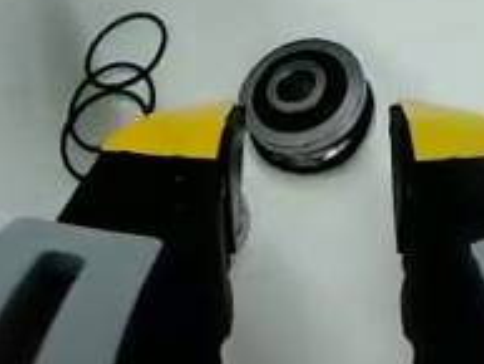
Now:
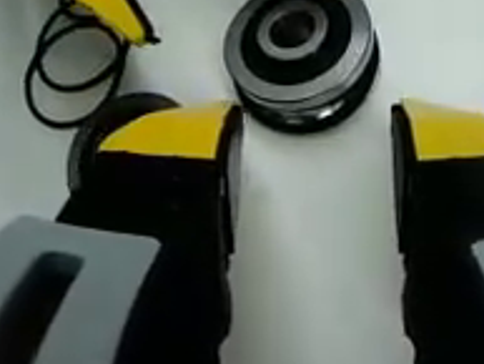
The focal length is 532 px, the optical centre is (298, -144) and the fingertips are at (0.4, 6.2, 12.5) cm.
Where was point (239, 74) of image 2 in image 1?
[251, 124]
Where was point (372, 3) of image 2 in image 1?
[364, 60]
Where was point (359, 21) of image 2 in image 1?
[354, 77]
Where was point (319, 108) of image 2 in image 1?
[322, 150]
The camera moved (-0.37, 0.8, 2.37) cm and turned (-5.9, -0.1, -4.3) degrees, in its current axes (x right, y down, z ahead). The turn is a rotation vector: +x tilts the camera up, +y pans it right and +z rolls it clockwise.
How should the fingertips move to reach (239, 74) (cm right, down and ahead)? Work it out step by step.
Same point in image 1: (251, 124)
Lens distortion: too large to triangulate
Depth ≈ 13.3 cm
Right of the camera ≈ -1.6 cm
Down from the camera ≈ 5.8 cm
Offset = (right, down, depth) - fingertips = (-1.6, 5.8, 13.3) - (0.4, 6.2, 12.5) = (-2.0, -0.4, 0.8) cm
Would the fingertips close on that exact spot? maybe
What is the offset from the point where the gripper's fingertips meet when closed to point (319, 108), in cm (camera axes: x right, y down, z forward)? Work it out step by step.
Same point in image 1: (322, 150)
Lens distortion: too large to triangulate
Depth ≈ 12.5 cm
Right of the camera ≈ 0.5 cm
Down from the camera ≈ 6.4 cm
Offset = (right, down, depth) - fingertips = (0.5, 6.4, 12.5) - (0.4, 6.2, 12.5) = (0.1, 0.2, 0.0) cm
Would the fingertips close on that exact spot? yes
